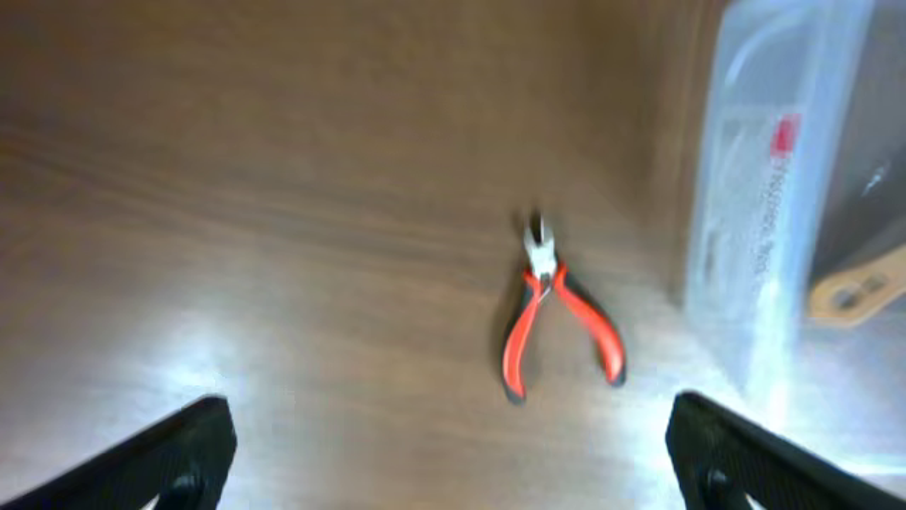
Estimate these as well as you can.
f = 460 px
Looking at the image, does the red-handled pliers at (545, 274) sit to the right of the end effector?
yes
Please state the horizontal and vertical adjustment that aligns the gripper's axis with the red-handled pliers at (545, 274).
right by 0.049 metres; down by 0.045 metres
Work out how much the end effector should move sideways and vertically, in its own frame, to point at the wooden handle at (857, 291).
right by 0.197 metres; down by 0.041 metres
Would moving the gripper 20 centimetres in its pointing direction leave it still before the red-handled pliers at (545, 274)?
no
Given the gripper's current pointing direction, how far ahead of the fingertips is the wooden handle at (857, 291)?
0.121 metres
